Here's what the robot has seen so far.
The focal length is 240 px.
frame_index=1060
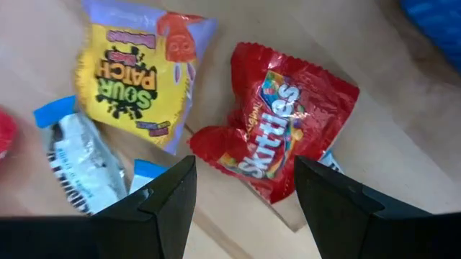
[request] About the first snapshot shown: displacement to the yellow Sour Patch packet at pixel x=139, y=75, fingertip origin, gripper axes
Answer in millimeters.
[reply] Left: 60 millimetres / up: 38 millimetres / forward: 34 millimetres.
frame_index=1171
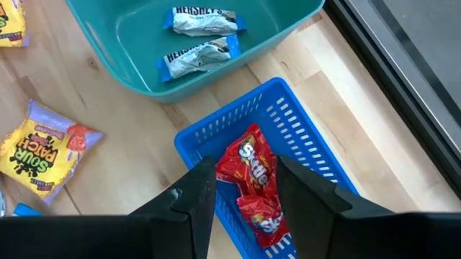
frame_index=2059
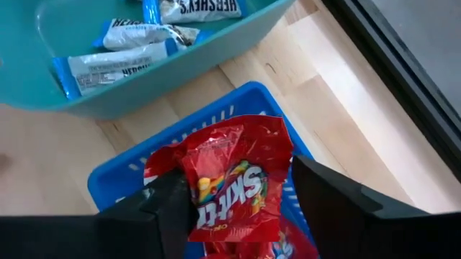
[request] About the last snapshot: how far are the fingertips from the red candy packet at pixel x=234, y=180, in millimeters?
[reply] 16 millimetres.
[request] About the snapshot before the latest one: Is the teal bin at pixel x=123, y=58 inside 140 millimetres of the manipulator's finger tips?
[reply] Nope.
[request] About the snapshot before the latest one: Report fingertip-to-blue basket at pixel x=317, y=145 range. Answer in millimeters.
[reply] 125 millimetres.
